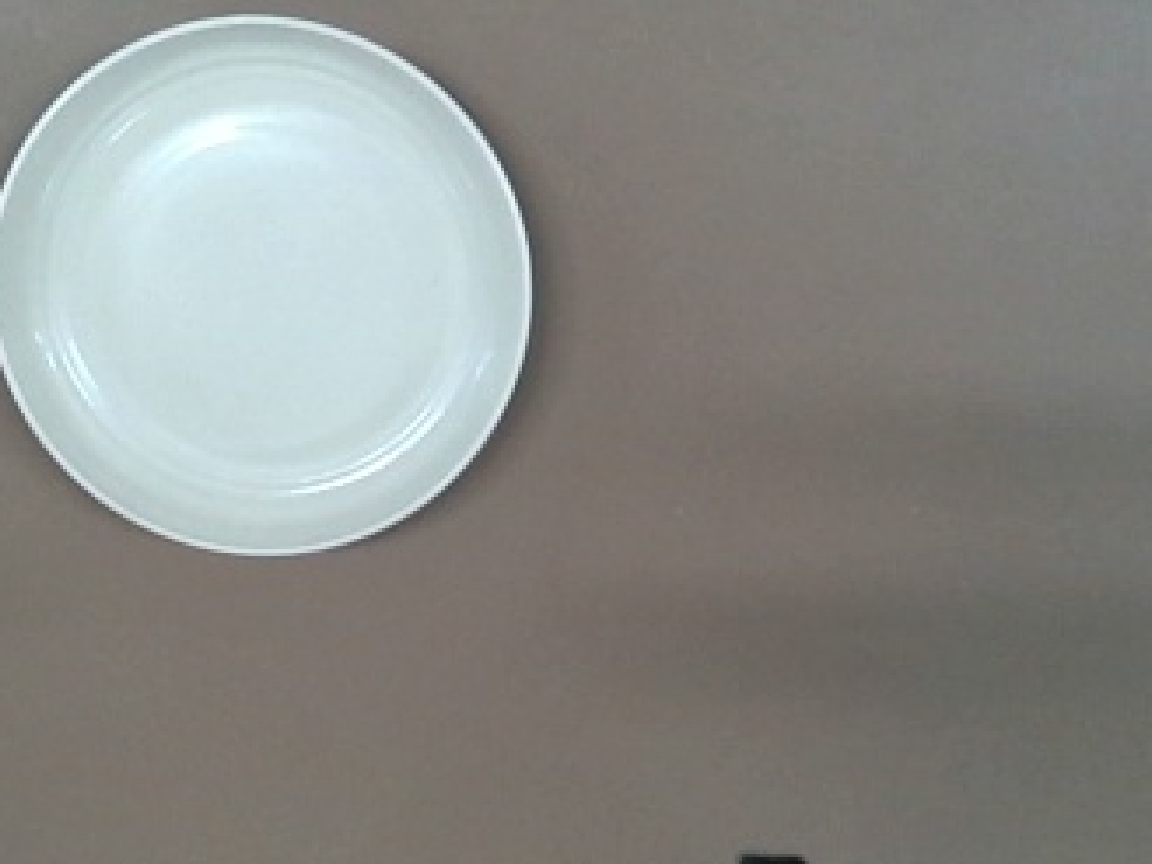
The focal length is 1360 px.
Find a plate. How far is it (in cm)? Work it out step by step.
Pixel: (264, 253)
Edges: (259, 19), (259, 554)
Span in pixels = 554 - 19 = 535 px
True span ≈ 19.9 cm
Distance = focal length * true span / span in pixels = 1360 * 19.9 / 535 = 50.6 cm
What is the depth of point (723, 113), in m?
0.502
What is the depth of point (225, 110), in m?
0.498
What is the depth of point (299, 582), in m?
0.542
